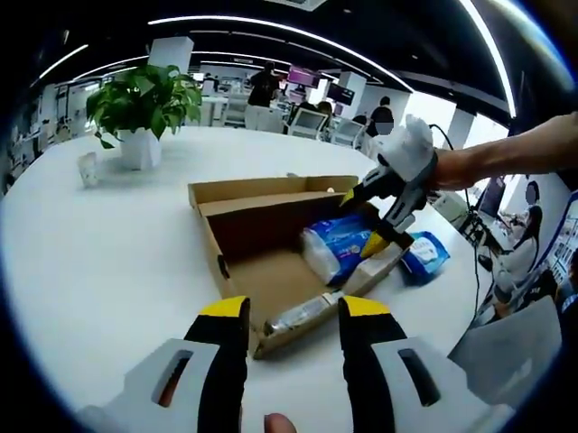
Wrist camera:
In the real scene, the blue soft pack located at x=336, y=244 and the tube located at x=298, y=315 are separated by 12.2 centimetres, point to point.
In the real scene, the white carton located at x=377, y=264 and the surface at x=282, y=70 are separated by 681.2 centimetres, point to point.
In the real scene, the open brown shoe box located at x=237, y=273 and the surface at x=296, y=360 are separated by 14.4 centimetres, point to point.
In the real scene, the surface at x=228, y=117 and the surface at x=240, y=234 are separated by 307.0 centimetres, point to point.
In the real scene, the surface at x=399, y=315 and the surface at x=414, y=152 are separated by 25.2 centimetres, point to point.
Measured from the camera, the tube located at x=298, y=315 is 19.8 centimetres away.
